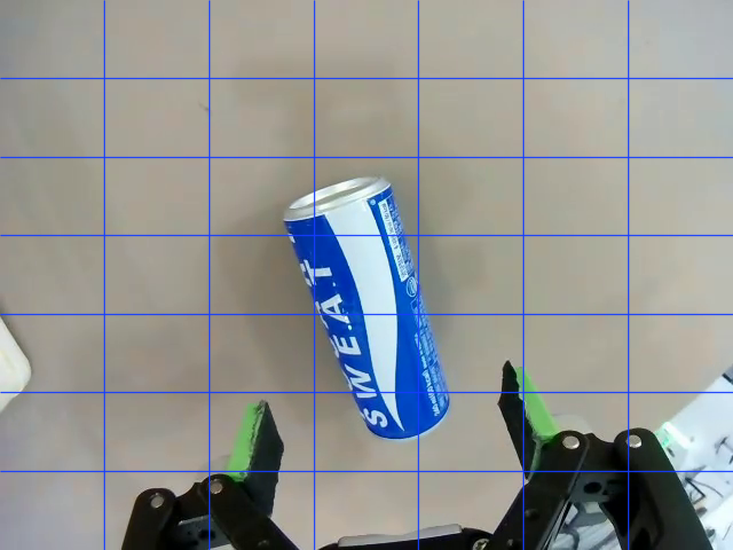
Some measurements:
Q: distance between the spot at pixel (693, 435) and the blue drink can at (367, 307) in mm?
around 577mm
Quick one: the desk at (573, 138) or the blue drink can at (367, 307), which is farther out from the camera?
the desk
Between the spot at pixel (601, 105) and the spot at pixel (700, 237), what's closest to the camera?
the spot at pixel (601, 105)
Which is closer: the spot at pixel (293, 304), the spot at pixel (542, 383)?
the spot at pixel (293, 304)
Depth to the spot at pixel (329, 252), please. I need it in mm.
around 169mm
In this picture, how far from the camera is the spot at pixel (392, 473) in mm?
around 280mm
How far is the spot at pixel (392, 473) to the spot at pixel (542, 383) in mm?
around 128mm
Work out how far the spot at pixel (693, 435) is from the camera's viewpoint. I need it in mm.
around 437mm
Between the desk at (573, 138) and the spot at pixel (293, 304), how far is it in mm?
around 196mm
